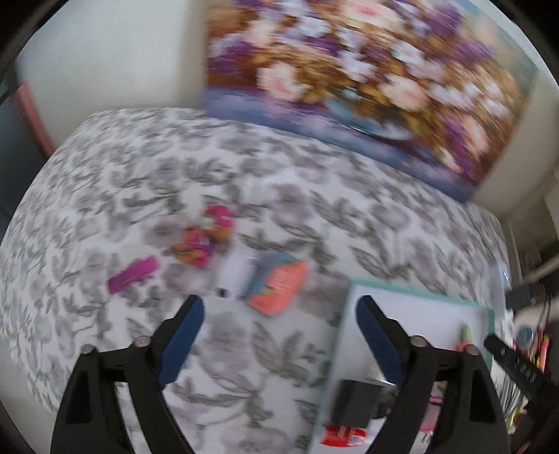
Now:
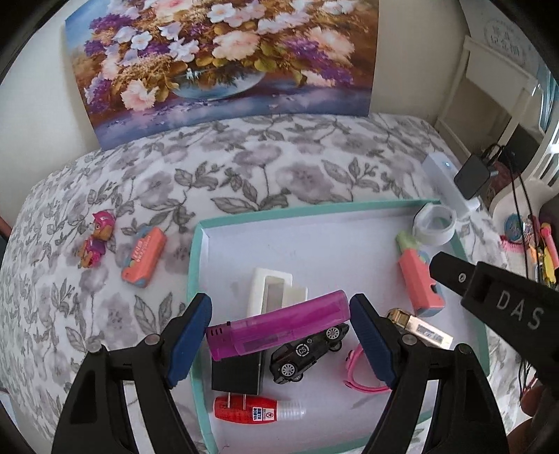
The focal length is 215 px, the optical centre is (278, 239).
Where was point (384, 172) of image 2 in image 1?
[469, 270]
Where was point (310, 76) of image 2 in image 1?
[445, 155]
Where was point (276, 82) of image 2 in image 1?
[417, 145]
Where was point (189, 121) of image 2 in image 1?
[324, 137]
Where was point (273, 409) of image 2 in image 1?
[364, 437]
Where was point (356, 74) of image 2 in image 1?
[477, 171]
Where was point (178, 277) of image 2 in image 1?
[312, 319]
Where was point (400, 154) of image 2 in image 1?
[479, 253]
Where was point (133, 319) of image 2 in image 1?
[248, 346]
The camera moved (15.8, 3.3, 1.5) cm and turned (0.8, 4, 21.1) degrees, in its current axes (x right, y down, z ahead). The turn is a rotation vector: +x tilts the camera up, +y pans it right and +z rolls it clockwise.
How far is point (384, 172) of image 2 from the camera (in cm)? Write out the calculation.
In image 1: (469, 270)
Lens distortion: too large to triangulate
Depth by eye ≈ 27.2 cm
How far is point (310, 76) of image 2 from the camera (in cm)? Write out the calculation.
In image 1: (445, 155)
Lens distortion: too large to triangulate
Depth by eye ≈ 29.0 cm
